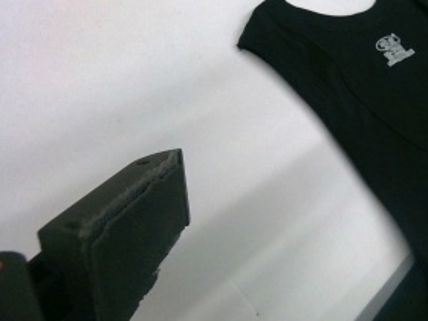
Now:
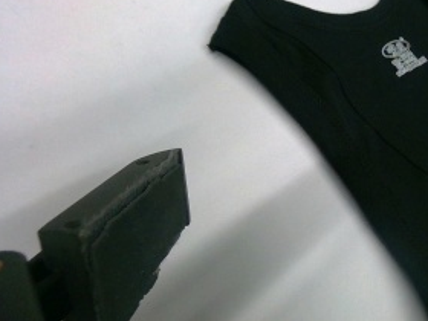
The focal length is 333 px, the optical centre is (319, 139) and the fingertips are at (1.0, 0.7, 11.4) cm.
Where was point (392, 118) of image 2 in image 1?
[383, 99]
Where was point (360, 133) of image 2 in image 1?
[357, 111]
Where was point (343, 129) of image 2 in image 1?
[343, 108]
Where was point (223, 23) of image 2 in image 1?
[248, 27]
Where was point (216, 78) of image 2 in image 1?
[242, 72]
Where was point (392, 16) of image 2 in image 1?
[385, 15]
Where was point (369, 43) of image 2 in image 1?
[365, 39]
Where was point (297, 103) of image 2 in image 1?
[307, 89]
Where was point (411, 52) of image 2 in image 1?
[401, 46]
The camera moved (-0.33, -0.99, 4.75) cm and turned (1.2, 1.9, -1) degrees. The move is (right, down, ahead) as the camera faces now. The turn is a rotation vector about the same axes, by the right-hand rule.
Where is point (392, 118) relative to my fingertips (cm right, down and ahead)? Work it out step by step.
Match in image 1: (383, 99)
Lens distortion: small
With the camera's turn undone = (383, 99) rotated by (-1.2, -1.9, 1) degrees = (372, 107)
Parallax in x = 372 - 392 = -20 px
Pixels from centre = 372 - 319 = 53 px
Depth = (focal length · move right - pixels from centre · move ahead) / parallax = (333 · (-0.33) - 53 · 4.75) / (-20) = (-109.89 - 251.75) / (-20) = -361.64 / (-20) = 18.1 cm
Right of the camera = (x - centre x) · depth / focal length = (392 - 319) · 18.1 / 333 = 4.0 cm
Down from the camera = (y - centre y) · depth / focal length = (118 - 139) · 18.1 / 333 = -1.1 cm
Offset = (right, down, depth) - fingertips = (4.0, -1.1, 18.1) - (1.0, 0.7, 11.4) = (3.0, -1.8, 6.7) cm
Between the fingers? no
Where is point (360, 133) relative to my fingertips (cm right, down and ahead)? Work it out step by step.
Match in image 1: (357, 111)
Lens distortion: small
With the camera's turn undone = (357, 111) rotated by (-1.2, -1.9, 1) degrees = (346, 119)
Parallax in x = 346 - 360 = -14 px
Pixels from centre = 346 - 319 = 27 px
Depth = (focal length · move right - pixels from centre · move ahead) / parallax = (333 · (-0.33) - 27 · 4.75) / (-14) = (-109.89 - 128.25) / (-14) = -238.14 / (-14) = 17.0 cm
Right of the camera = (x - centre x) · depth / focal length = (360 - 319) · 17.0 / 333 = 2.1 cm
Down from the camera = (y - centre y) · depth / focal length = (133 - 139) · 17.0 / 333 = -0.3 cm
Offset = (right, down, depth) - fingertips = (2.1, -0.3, 17.0) - (1.0, 0.7, 11.4) = (1.1, -1.0, 5.6) cm
Between the fingers? no
